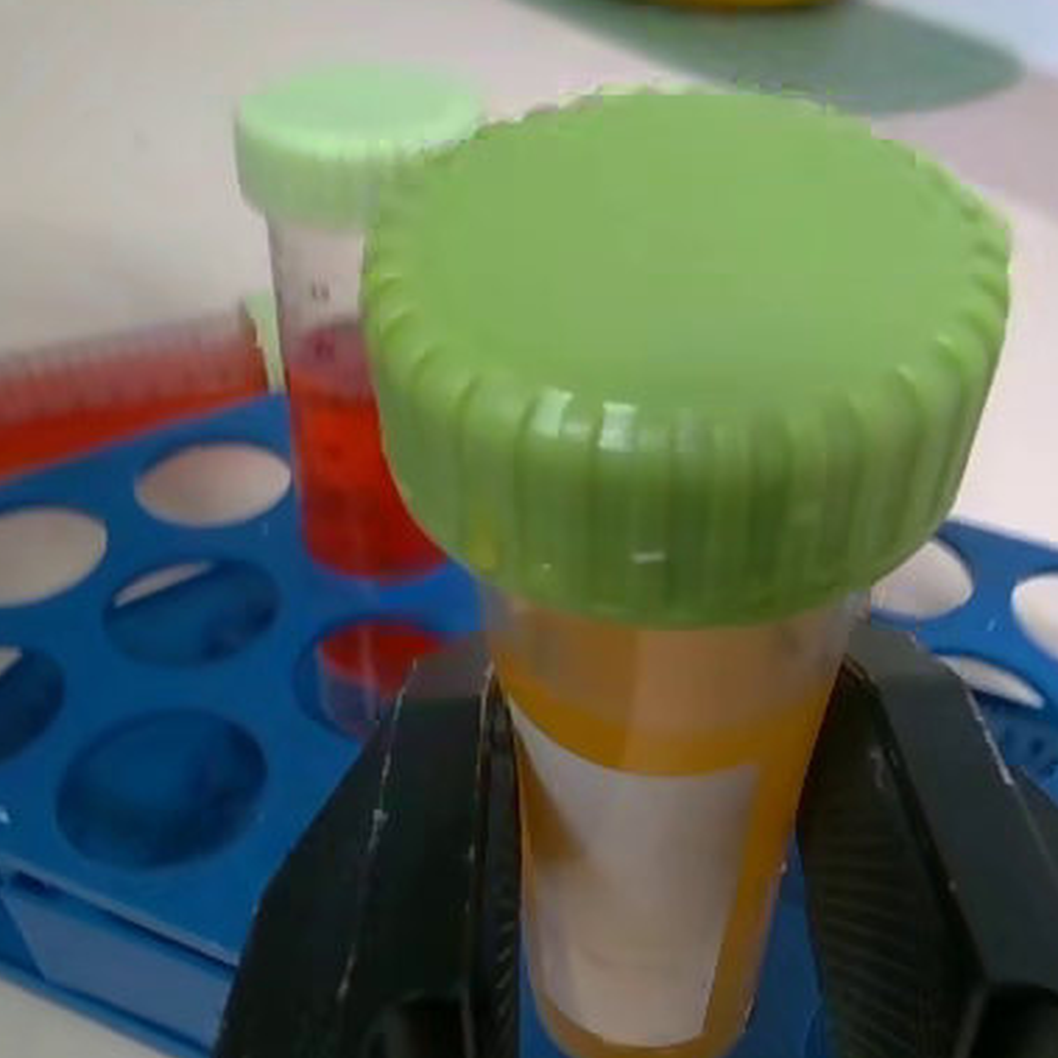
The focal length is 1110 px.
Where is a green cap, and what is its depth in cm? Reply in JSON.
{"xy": [685, 333], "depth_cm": 5.6}
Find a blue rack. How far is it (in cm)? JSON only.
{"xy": [76, 836], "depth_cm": 14.8}
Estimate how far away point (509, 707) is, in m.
0.079
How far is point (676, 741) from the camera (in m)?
0.069
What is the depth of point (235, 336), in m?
0.293
